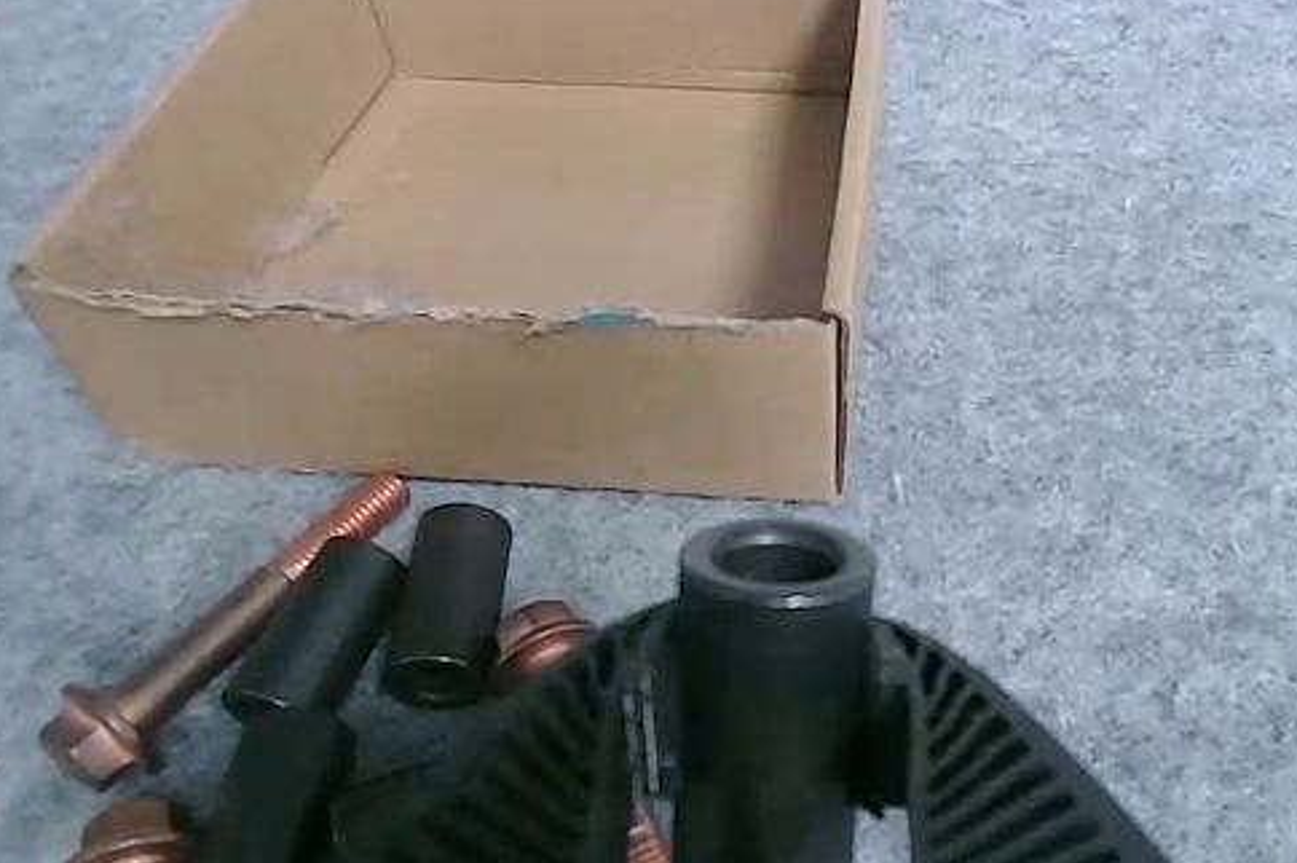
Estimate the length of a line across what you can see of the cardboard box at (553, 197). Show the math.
Physical size ≈ 15.1 cm
Edge pixels: (96, 169), (866, 217)
Apparent size = √((866 - 96)² + (217 - 169)²) = 771 px
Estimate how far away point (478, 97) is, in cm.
34.4
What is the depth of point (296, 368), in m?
0.223
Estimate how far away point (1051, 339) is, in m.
0.278
